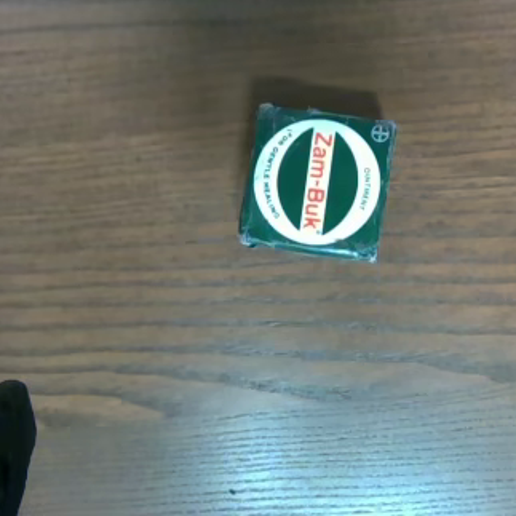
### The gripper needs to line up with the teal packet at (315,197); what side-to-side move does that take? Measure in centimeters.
1.7 centimeters right, more or less.

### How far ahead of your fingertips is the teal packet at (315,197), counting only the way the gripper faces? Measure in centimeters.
Still 14.2 centimeters.

